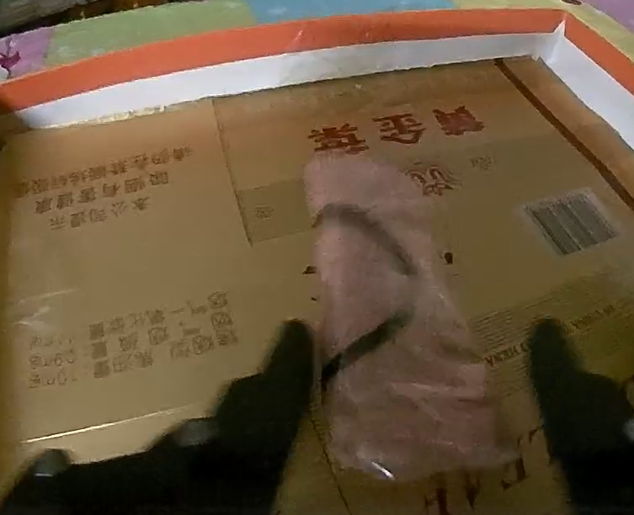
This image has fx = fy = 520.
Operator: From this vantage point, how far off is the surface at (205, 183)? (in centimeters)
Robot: 18.6
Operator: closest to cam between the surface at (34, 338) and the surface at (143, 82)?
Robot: surface at (34, 338)
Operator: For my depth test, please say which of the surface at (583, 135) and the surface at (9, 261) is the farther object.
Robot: surface at (583, 135)
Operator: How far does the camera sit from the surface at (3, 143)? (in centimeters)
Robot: 19.6
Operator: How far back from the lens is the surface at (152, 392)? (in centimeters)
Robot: 13.6
